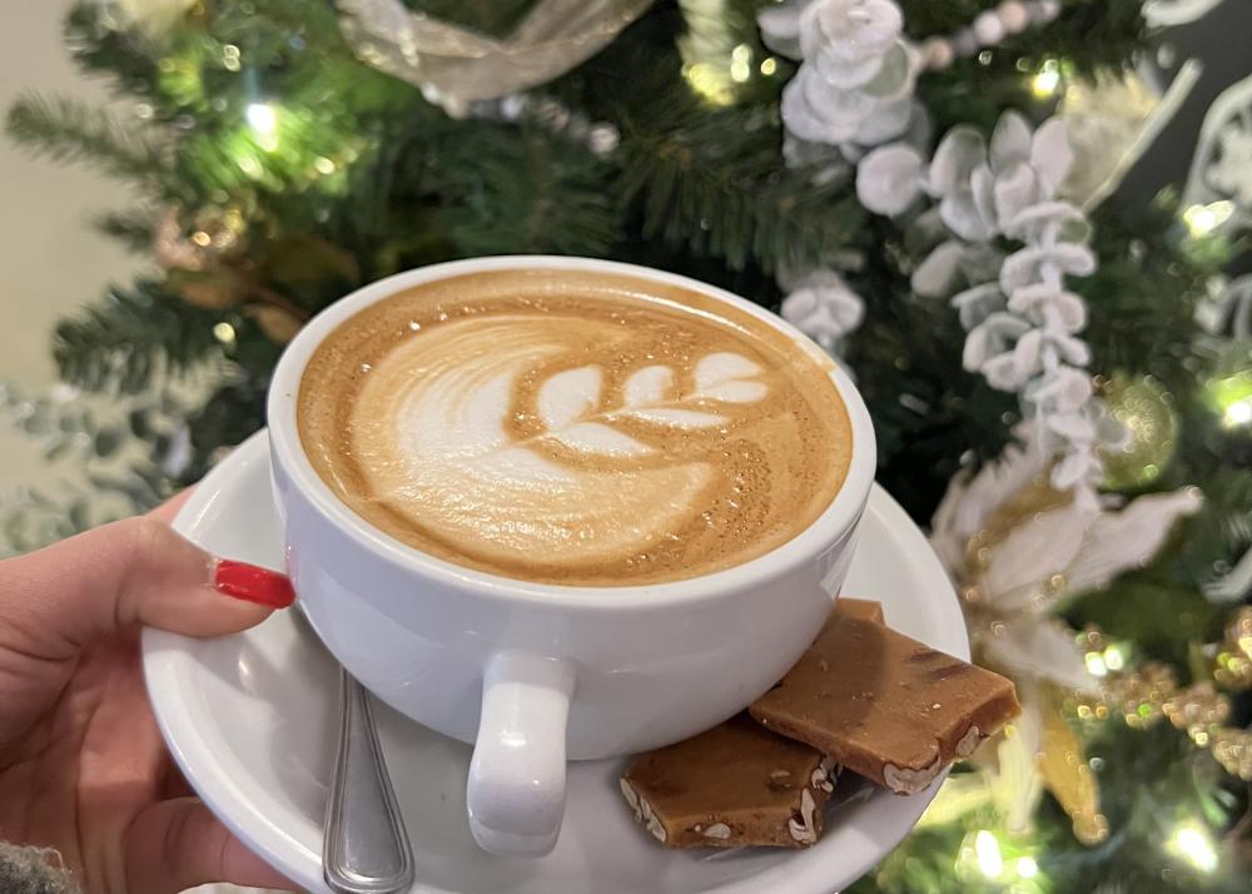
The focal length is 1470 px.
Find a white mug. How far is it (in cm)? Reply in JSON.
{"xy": [550, 632], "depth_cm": 25.7}
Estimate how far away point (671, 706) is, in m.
0.27
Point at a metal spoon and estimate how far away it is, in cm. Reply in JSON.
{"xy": [362, 808], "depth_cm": 27.4}
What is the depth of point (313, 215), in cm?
38.1
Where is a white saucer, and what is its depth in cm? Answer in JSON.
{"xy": [600, 845], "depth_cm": 28.2}
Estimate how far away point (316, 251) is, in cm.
38.5
